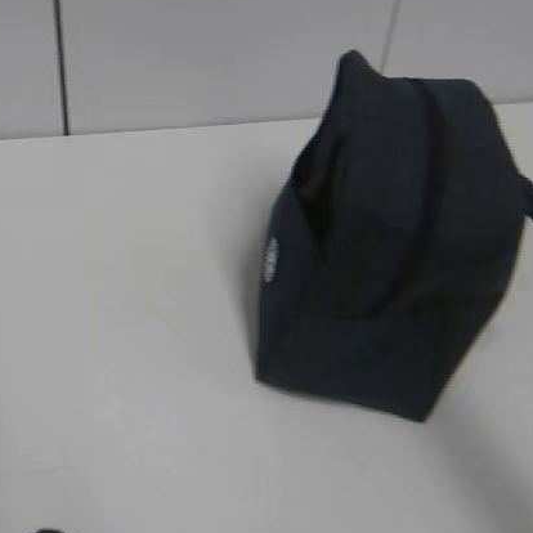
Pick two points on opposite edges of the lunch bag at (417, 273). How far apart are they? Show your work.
Real span ≈ 22.7 cm
Edge pixels: (381, 411), (468, 80)
Span in pixels = sqrt((468 - 381)^2 + (411 - 80)^2) = 342 px
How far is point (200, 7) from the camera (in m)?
0.655
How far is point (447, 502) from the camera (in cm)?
38.8
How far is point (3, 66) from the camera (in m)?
0.642
